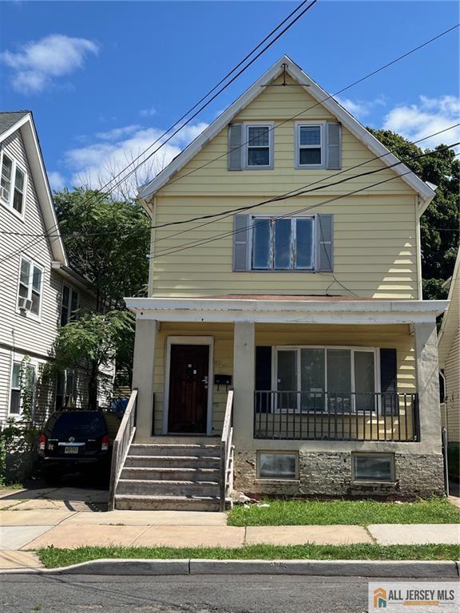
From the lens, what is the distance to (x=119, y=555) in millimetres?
7773

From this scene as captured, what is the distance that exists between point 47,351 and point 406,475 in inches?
460

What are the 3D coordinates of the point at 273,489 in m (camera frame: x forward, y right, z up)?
(12.43, 0.86, -3.62)

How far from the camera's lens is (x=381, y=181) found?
15.2m

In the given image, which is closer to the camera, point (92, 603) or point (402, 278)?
point (92, 603)

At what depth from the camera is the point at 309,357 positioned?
14867 millimetres

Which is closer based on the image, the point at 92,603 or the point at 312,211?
the point at 92,603

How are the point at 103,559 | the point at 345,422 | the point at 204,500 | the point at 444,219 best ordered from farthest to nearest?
the point at 444,219
the point at 345,422
the point at 204,500
the point at 103,559

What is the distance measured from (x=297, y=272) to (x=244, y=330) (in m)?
2.59

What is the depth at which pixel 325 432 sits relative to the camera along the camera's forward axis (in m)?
14.2

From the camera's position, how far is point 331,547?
8.01 metres

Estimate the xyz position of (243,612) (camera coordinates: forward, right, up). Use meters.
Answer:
(5.95, 0.12, -2.90)

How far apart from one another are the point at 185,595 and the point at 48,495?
23.7 ft

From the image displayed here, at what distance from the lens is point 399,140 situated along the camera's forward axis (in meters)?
30.5

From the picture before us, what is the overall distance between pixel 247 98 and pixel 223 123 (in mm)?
858

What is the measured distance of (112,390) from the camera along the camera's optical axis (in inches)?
1040

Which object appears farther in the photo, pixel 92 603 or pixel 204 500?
pixel 204 500

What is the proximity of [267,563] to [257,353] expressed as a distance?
25.6 ft

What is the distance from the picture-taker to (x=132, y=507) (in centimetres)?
1111

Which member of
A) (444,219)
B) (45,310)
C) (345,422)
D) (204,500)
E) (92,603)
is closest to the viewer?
(92,603)

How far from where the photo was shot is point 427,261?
29719 mm

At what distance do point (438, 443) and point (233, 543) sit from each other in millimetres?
5843

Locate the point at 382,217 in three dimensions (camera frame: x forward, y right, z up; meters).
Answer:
(15.12, 3.67, 2.14)
